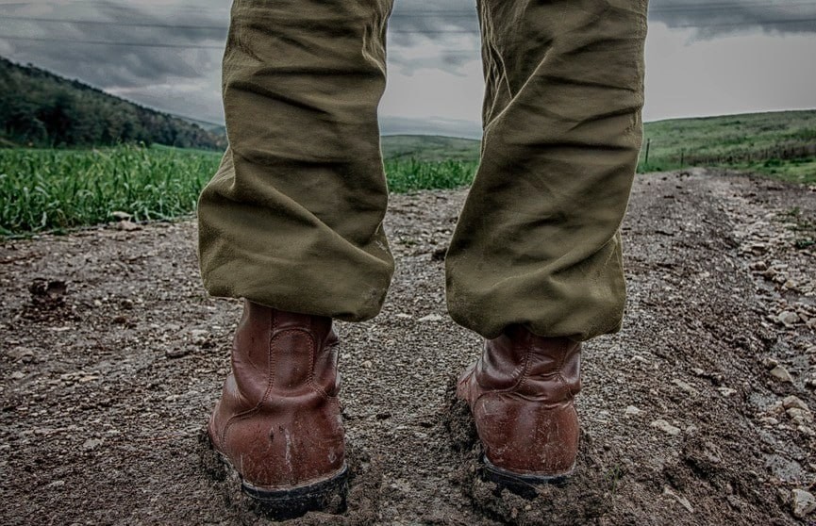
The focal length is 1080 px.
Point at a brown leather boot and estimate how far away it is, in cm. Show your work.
Pixel: (283, 412)
Edge pixels: (275, 310), (291, 516)
Apparent size = √((291 − 275)² + (516 − 310)²) = 207 px
Physical size ≈ 16.0 cm
Depth = focal length × physical size ÷ apparent size = 1080 × 16.0 ÷ 207 = 83.5 cm
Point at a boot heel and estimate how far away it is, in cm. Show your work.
Pixel: (301, 497)
Edge pixels: (256, 502), (345, 492)
Apparent size = √((345 − 256)² + (502 − 492)²) = 90 px
Physical size ≈ 7.0 cm
Depth = focal length × physical size ÷ apparent size = 1080 × 7.0 ÷ 90 = 84.0 cm
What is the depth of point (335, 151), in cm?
80.6
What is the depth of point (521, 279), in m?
0.84
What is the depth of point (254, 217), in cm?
81.3
